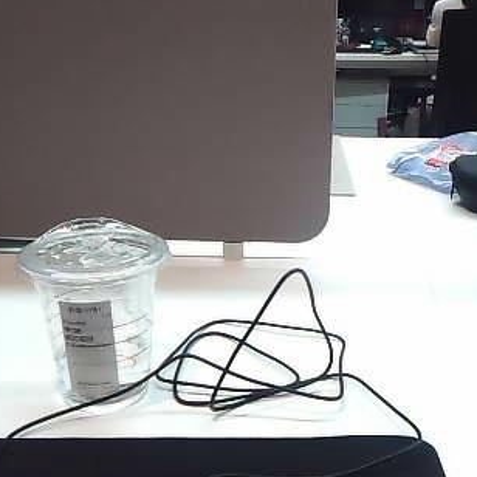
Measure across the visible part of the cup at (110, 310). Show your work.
Real size ≈ 11.8 cm
Opposite edges: (81, 218), (134, 382)
Size in pixels = √((134 − 81)² + (382 − 218)²) = 172 px
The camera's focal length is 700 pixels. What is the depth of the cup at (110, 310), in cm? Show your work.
Distance from the camera = focal length × real size / size in pixels = 700 × 11.8 / 172 = 48.0 cm
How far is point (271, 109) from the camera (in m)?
0.70
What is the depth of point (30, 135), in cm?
71.7
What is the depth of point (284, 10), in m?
0.66
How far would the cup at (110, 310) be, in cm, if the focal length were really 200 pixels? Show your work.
Distance from the camera = focal length × real size / size in pixels = 200 × 11.8 / 172 = 13.7 cm
